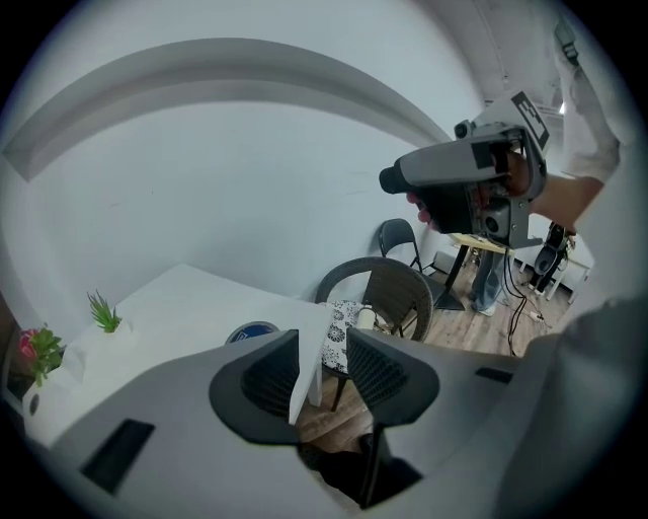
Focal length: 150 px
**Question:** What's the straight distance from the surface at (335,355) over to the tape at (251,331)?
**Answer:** 0.474 meters

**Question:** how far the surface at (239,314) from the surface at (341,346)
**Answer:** 0.476 meters

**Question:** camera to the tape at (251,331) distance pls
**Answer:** 0.213 meters

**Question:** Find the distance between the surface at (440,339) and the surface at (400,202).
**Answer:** 1.114 meters

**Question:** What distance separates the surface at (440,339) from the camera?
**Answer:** 0.959 meters

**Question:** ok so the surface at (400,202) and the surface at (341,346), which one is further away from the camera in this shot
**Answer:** the surface at (400,202)

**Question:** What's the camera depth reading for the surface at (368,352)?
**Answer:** 0.074 meters

